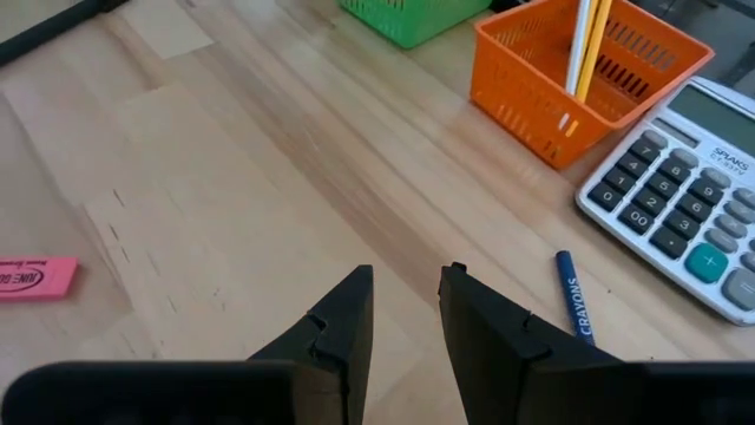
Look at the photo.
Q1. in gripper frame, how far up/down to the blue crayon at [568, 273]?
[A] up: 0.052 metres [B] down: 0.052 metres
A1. B

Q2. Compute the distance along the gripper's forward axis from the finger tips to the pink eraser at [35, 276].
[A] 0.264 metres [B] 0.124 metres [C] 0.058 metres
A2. C

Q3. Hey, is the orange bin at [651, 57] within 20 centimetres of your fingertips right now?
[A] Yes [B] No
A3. B

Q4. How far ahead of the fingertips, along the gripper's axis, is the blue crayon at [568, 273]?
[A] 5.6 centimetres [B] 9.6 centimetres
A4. B

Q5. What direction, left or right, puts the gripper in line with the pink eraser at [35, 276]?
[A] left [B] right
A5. A

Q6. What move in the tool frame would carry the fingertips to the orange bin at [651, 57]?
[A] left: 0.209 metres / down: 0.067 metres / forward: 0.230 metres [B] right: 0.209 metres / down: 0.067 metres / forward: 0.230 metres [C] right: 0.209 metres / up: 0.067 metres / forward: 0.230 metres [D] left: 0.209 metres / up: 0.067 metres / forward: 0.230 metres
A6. C

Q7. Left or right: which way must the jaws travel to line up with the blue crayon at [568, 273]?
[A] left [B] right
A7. B

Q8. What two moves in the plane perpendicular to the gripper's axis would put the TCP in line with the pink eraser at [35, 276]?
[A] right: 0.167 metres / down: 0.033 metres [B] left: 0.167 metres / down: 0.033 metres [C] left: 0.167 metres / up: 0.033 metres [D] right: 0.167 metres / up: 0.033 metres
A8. B

